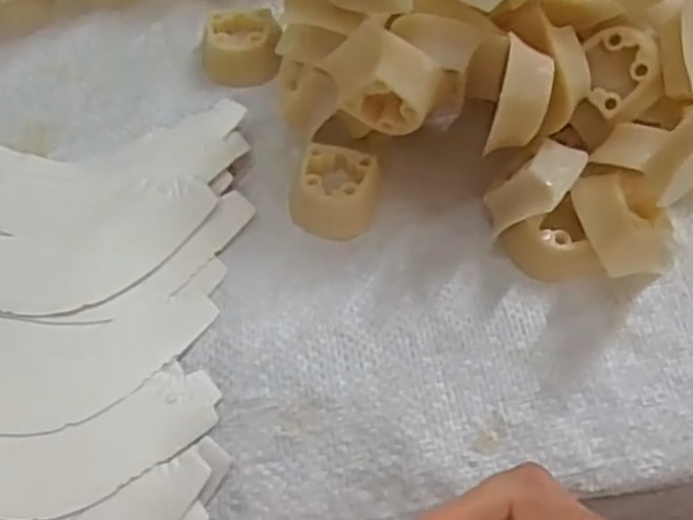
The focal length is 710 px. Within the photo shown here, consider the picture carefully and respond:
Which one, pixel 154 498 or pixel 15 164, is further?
pixel 15 164

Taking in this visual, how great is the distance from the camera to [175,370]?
0.27 m

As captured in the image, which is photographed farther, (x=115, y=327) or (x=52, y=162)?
(x=52, y=162)

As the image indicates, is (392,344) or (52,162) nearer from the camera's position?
(392,344)

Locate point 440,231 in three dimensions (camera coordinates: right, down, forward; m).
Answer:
(0.040, -0.012, 0.302)

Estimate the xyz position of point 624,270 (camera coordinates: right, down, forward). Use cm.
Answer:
(10.5, 0.4, 26.8)

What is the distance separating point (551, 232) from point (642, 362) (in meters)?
0.06

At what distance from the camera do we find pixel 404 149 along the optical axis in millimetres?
318

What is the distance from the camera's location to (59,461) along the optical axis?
0.817ft

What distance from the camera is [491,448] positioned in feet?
0.85

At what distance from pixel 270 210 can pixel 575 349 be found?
138 mm

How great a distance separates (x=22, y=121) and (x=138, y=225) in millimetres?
90

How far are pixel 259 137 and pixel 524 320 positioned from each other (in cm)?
14.3

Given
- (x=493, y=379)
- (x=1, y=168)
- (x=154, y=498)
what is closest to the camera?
(x=154, y=498)

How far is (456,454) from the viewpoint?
0.26 meters

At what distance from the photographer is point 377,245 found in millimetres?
300

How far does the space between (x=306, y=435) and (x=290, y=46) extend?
0.15 meters

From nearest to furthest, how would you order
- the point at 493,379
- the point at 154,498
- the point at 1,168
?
1. the point at 154,498
2. the point at 493,379
3. the point at 1,168

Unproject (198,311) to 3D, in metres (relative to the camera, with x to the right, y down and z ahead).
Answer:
(-0.059, 0.021, 0.283)

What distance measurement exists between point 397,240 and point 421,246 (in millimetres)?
11

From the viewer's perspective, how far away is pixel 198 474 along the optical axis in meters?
0.25

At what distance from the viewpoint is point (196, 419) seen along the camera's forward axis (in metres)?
0.26

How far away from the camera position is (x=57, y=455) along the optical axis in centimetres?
25.0
